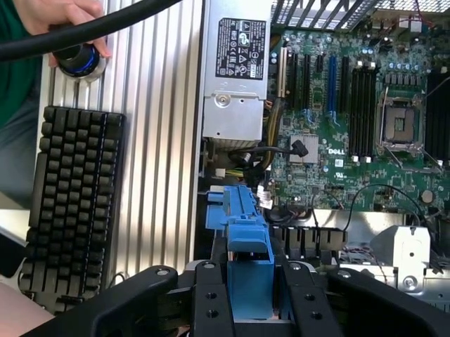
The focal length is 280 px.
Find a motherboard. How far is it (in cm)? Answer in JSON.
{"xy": [361, 114], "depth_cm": 44.2}
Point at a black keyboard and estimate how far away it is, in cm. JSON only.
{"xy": [69, 232], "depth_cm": 41.9}
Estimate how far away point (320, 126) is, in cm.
44.4
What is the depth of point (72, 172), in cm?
42.7
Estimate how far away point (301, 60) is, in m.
0.444
